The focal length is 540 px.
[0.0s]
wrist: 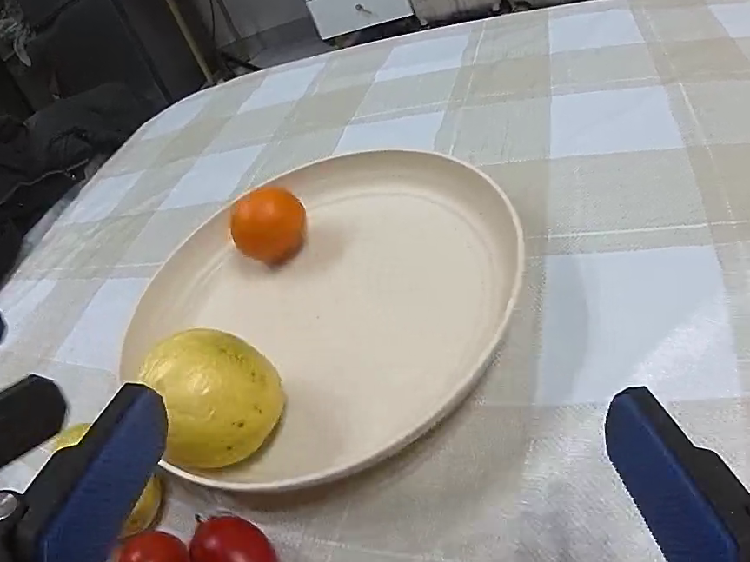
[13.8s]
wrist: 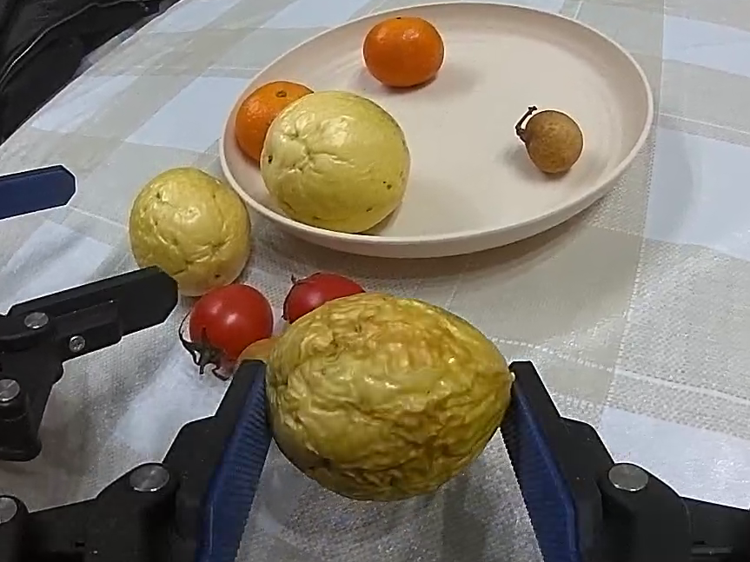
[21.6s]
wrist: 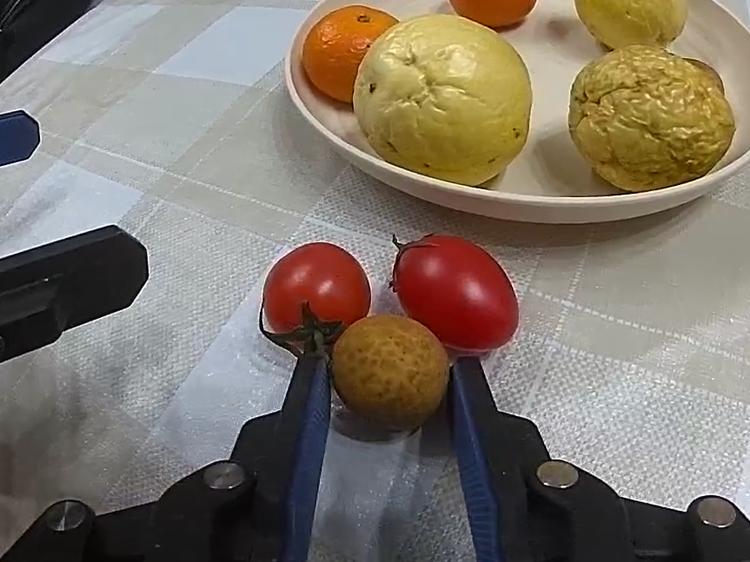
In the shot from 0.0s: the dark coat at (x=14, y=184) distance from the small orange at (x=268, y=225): 0.711 m
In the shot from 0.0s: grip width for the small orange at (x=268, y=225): 0.042 m
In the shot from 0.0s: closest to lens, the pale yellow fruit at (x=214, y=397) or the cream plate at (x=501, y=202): The pale yellow fruit
